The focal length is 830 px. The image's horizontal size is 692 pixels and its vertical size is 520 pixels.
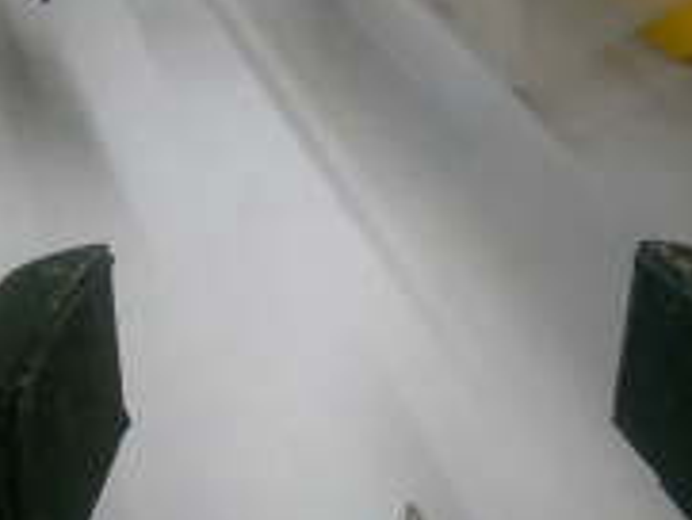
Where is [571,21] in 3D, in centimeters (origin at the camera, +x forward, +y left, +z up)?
(20.1, -5.3, 5.6)

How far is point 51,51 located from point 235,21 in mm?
65

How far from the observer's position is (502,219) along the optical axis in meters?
0.213

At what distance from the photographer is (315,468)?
0.180 m

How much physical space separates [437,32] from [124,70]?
0.101 metres

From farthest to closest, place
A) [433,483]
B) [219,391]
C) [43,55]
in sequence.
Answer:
1. [43,55]
2. [219,391]
3. [433,483]

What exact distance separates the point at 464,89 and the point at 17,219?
13.5 cm

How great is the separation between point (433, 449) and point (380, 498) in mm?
16

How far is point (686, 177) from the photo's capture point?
0.213 metres

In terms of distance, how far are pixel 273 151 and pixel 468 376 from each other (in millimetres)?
92

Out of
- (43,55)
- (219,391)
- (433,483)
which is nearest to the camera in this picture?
(433,483)

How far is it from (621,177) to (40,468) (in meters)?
0.177

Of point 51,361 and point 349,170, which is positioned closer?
point 51,361

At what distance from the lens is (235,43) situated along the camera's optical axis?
272 mm

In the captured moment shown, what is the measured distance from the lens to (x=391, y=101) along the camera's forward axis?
9.66 inches

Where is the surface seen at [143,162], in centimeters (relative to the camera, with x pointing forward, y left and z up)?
(24.6, 6.0, 2.8)

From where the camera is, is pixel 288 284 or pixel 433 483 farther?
pixel 288 284

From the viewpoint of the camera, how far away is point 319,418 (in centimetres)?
18.7

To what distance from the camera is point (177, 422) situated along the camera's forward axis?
192mm

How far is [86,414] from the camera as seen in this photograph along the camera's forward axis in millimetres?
87

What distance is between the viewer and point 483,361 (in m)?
0.190

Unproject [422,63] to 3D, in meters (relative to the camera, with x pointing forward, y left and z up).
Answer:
(0.253, -0.022, 0.058)

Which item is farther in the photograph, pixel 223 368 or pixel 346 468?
pixel 223 368
